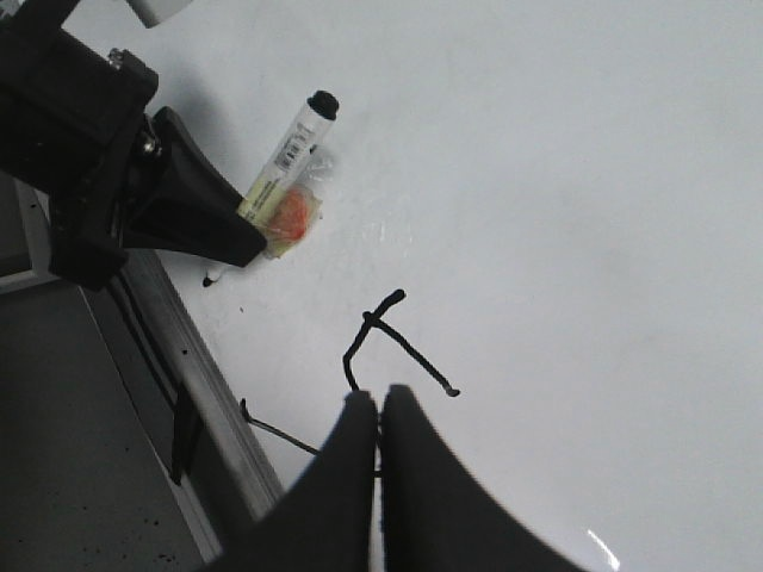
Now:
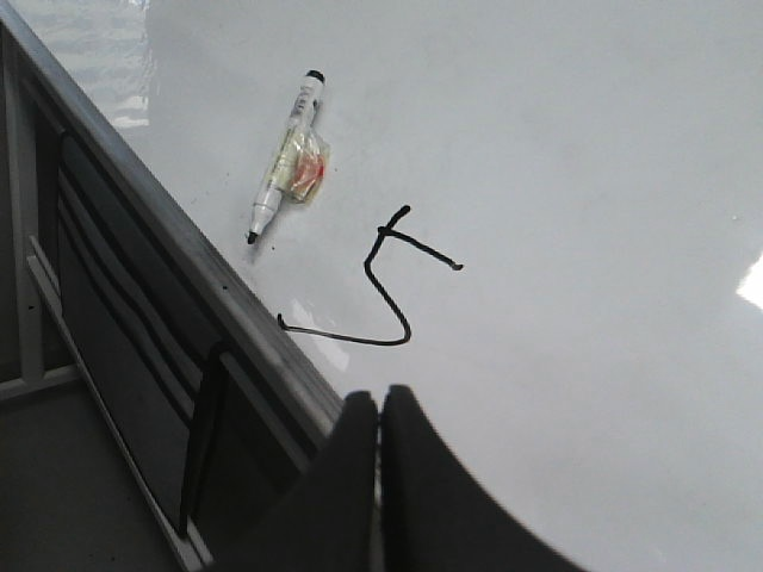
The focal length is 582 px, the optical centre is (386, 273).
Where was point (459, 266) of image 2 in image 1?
[455, 391]
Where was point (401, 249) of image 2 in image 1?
[388, 349]
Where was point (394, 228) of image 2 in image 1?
[382, 317]
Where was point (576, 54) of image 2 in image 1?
[646, 111]
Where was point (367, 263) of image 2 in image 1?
[347, 359]
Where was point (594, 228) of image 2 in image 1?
[628, 383]
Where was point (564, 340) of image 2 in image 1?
[567, 527]
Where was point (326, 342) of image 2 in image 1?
[291, 449]
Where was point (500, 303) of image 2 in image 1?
[497, 455]
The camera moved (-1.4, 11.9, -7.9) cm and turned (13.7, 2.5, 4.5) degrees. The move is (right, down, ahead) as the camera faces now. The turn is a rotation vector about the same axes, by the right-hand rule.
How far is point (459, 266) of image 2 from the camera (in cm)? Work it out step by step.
Same point in image 1: (455, 391)
Lens distortion: small
Corrected for the turn = (455, 391) rotated by (-13.7, -2.5, -4.5) degrees = (449, 540)
Disparity in y = 540 − 266 = 274 px
Pixels from centre = 540 − 273 = 267 px
Depth = (focal length × move down − pixels from centre × move ahead) / disparity = (582 × 11.9 − 267 × (-7.9)) / 274 = (6925.8 − (-2109.3)) / 274 = 9035.1 / 274 = 33.0 cm
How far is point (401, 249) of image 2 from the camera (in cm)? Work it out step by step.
Same point in image 1: (388, 349)
Lens distortion: small
Corrected for the turn = (388, 349) rotated by (-13.7, -2.5, -4.5) degrees = (374, 499)
Disparity in y = 499 − 249 = 250 px
Pixels from centre = 499 − 273 = 226 px
Depth = (focal length × move down − pixels from centre × move ahead) / disparity = (582 × 11.9 − 226 × (-7.9)) / 250 = (6925.8 − (-1785.4)) / 250 = 8711.2 / 250 = 34.8 cm
